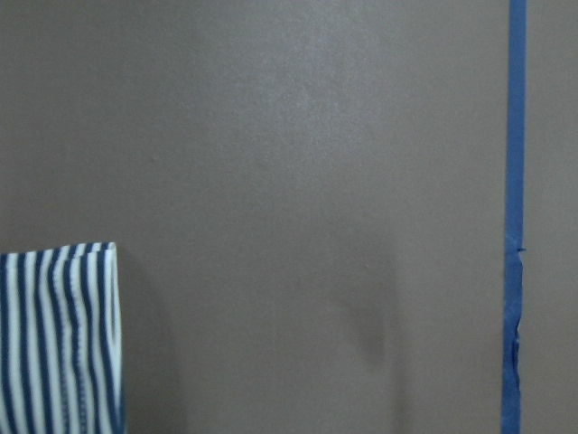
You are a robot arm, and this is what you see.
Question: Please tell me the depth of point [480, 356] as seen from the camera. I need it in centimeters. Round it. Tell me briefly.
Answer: The estimated depth of point [480, 356] from the camera is 20 cm.

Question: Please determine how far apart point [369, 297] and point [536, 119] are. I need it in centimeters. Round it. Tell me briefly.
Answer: The estimated distance from point [536, 119] to point [369, 297] is 13 cm.

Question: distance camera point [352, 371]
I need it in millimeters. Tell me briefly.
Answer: The range from the camera to point [352, 371] is 189 mm.

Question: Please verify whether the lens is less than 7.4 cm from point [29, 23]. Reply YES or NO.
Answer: NO

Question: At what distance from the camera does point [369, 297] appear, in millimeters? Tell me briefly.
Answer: Point [369, 297] is at a depth of 194 mm.

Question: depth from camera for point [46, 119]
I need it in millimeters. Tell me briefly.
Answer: Point [46, 119] appears at a camera distance of 178 mm.

